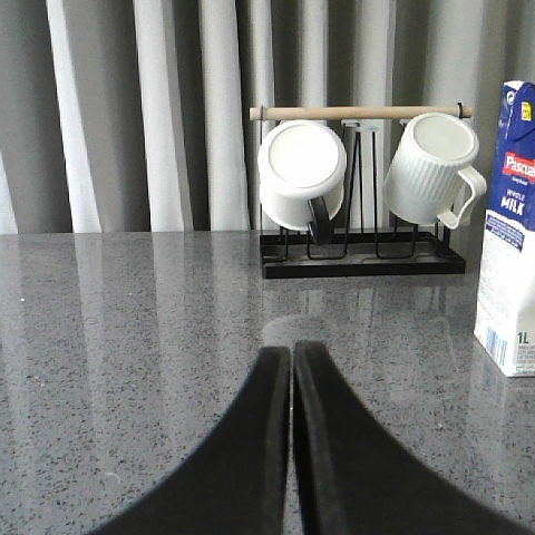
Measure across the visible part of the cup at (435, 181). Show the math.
Physical size ≈ 11.3 cm
Endpoints: (420, 223), (460, 120)
Size in pixels = √((460 − 420)² + (223 − 120)²) = 110 px
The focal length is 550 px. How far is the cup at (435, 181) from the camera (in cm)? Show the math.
Depth = focal length × physical size ÷ size in pixels = 550 × 11.3 ÷ 110 = 56.5 cm
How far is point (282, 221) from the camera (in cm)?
57.0
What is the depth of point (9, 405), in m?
0.360
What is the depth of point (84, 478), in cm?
29.3
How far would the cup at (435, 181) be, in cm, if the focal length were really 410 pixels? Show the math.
Depth = focal length × physical size ÷ size in pixels = 410 × 11.3 ÷ 110 = 42.1 cm
